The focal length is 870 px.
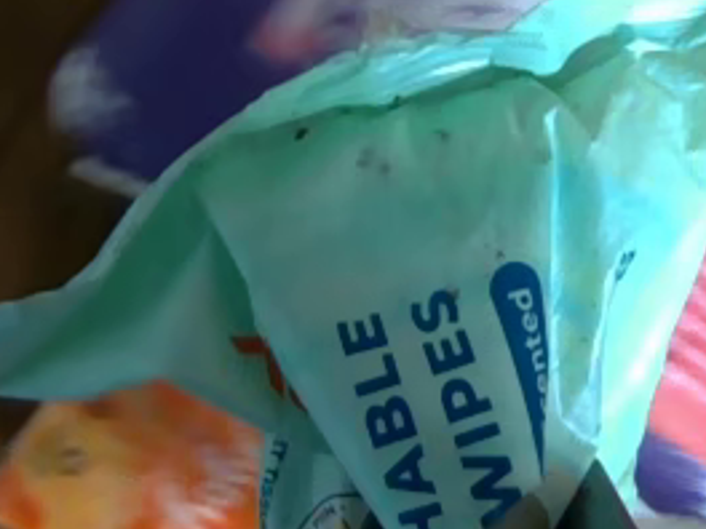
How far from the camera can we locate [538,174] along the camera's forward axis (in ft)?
0.242

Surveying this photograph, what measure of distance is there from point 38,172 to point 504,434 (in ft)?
0.420

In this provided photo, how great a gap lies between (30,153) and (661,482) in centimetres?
13.0

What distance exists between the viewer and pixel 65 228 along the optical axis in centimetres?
17.4

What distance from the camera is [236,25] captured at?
0.126 m

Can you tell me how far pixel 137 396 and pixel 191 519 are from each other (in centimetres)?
2.3

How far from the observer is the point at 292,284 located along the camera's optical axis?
7.6 centimetres

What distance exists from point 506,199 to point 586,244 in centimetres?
1.1

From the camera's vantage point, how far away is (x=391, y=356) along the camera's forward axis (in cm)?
7.3

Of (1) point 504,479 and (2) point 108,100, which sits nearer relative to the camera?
(1) point 504,479

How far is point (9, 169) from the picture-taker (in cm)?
17.2

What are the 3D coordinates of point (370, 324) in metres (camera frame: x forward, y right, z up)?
(0.074, 0.002, -0.005)

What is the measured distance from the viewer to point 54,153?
173 mm

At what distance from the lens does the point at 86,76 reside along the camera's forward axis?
0.129 m

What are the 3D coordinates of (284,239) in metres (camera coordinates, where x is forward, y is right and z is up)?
(0.076, -0.005, 0.002)

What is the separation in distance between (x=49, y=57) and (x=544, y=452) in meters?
0.136

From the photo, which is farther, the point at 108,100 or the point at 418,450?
the point at 108,100

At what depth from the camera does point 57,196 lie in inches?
6.84

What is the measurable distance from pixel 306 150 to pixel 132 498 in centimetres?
9.6

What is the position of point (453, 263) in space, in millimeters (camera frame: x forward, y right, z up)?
(73, 9, 0)
